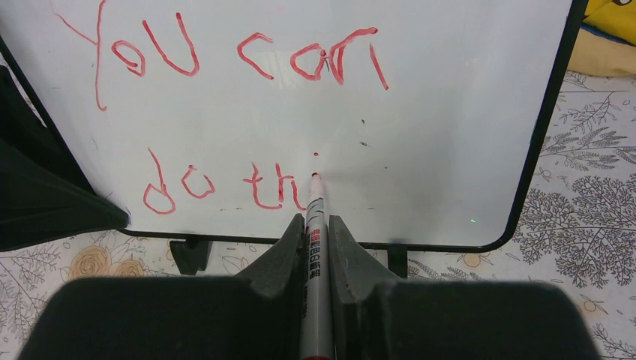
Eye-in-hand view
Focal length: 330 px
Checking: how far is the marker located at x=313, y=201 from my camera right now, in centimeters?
It's roughly 16.8cm from the lens.
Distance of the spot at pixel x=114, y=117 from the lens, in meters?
Roughly 0.200m from the viewpoint.
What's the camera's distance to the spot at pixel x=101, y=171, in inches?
Estimated at 9.0in.
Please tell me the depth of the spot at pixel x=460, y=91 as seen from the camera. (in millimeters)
It's roughly 163mm from the lens.
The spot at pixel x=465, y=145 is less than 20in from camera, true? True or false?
True.
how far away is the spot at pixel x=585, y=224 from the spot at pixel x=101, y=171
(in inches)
Just about 13.8in.
